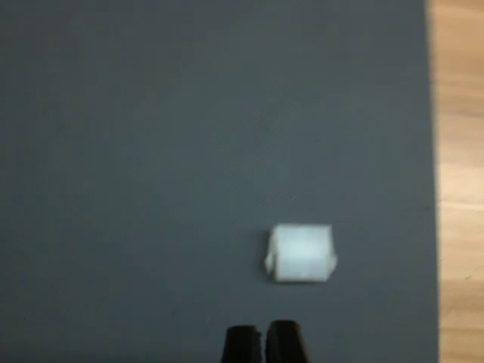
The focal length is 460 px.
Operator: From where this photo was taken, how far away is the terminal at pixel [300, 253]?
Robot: 20.4 cm.
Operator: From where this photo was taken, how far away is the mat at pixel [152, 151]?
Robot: 21.5 cm.
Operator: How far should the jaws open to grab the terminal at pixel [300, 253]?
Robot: 3.2 cm.
